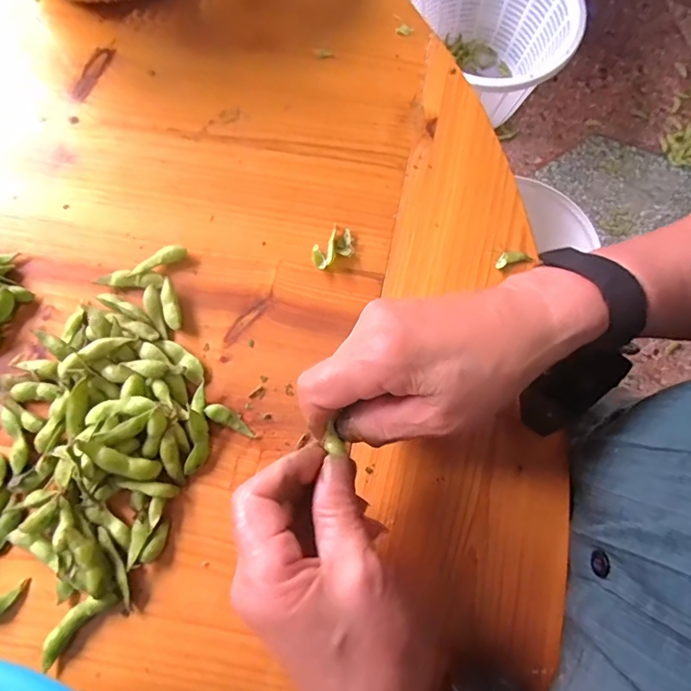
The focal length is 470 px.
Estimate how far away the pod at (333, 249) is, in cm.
32.6
